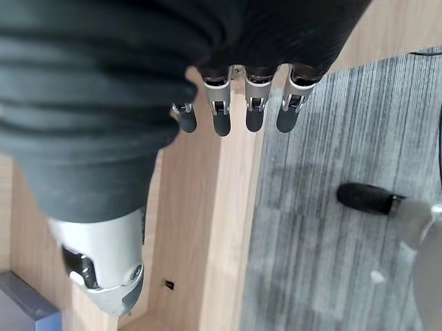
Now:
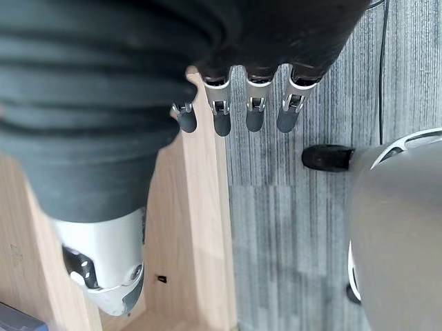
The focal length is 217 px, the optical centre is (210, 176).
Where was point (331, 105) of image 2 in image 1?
[377, 146]
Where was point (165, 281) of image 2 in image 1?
[172, 288]
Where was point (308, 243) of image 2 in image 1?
[328, 281]
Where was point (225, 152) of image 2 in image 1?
[258, 172]
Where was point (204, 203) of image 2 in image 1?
[228, 219]
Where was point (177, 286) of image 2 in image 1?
[182, 296]
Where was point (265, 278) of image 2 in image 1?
[275, 308]
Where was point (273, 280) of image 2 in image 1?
[282, 312]
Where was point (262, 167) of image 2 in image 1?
[293, 194]
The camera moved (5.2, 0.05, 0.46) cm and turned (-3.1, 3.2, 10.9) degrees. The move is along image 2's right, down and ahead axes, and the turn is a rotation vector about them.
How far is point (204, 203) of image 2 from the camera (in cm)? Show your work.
Match in image 1: (228, 219)
Lens distortion: small
With the camera's turn undone = (228, 219) rotated by (3.1, -3.2, -10.9) degrees = (222, 204)
Parallax in x = 222 - 204 = 18 px
Pixels from centre = 222 - 210 = 12 px
Depth = (focal length · move right - pixels from centre · move ahead) / parallax = (217 · 5.2 - 12 · 0.46) / 18 = (1128.4 - 5.52) / 18 = 1122.88 / 18 = 62.4 cm
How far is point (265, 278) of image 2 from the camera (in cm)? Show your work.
Match in image 1: (275, 308)
Lens distortion: small
With the camera's turn undone = (275, 308) rotated by (3.1, -3.2, -10.9) degrees = (282, 278)
Parallax in x = 282 - 265 = 17 px
Pixels from centre = 282 - 210 = 72 px
Depth = (focal length · move right - pixels from centre · move ahead) / parallax = (217 · 5.2 - 72 · 0.46) / 17 = (1128.4 - 33.12) / 17 = 1095.28 / 17 = 64.4 cm
